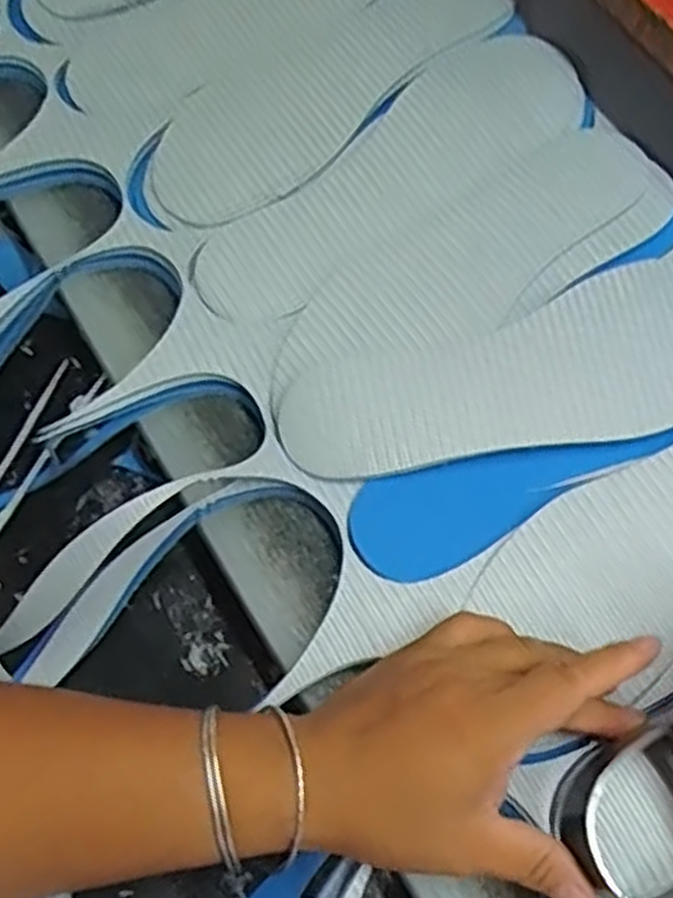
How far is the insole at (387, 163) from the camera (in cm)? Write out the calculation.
Edges: (200, 296), (564, 57)
True size: about 24.9 cm
Size in pixels = sqrt((564 - 200)^2 + (296 - 57)^2) = 435 px
Focal length: about 840 px
Distance from the camera = focal length * true size / size in pixels = 840 * 24.9 / 435 = 48.1 cm
